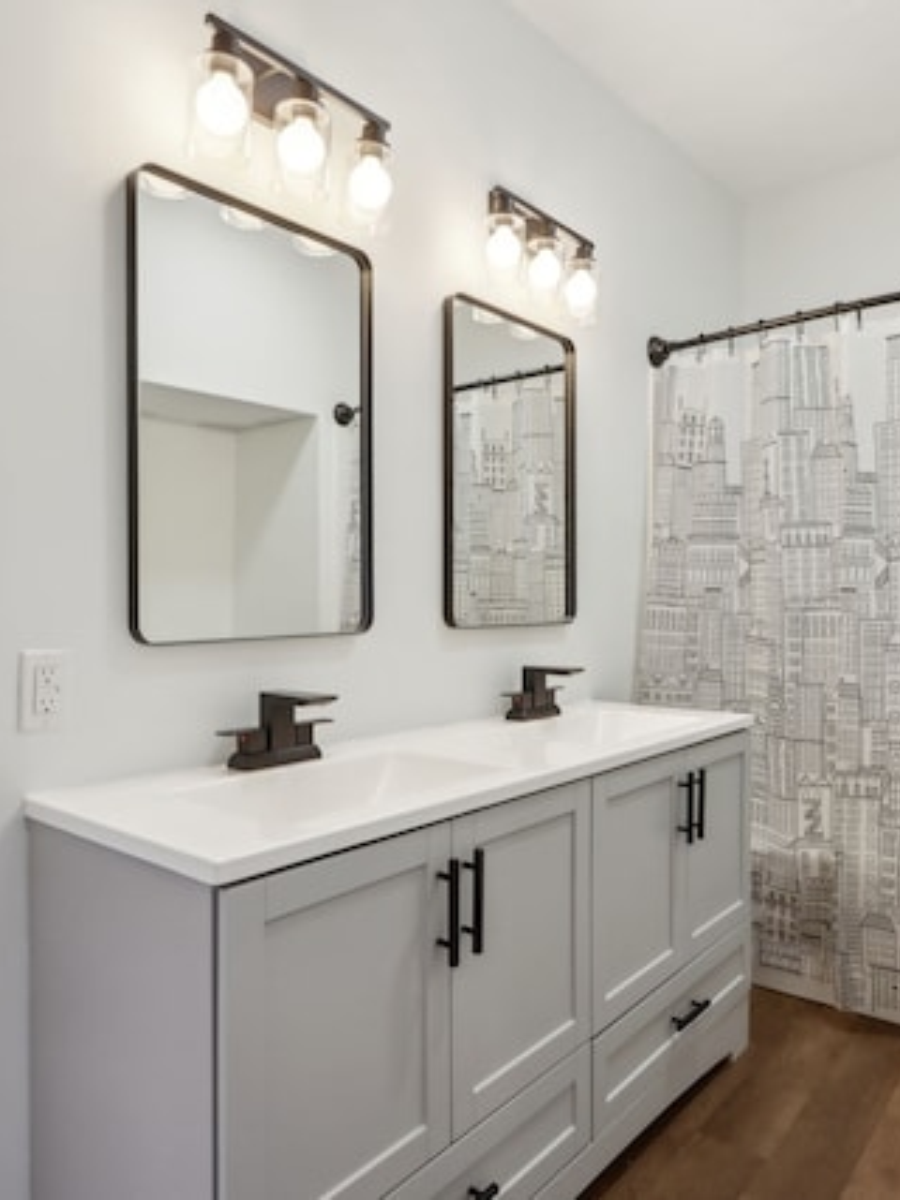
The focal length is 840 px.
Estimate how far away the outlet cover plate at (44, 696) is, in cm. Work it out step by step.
Opposite edges: (42, 649), (40, 732)
True size ≈ 12.9 cm
Apparent size = √((42 - 40)² + (732 - 649)²) = 83 px
Distance = focal length · true size / apparent size = 840 · 12.9 / 83 = 130.6 cm
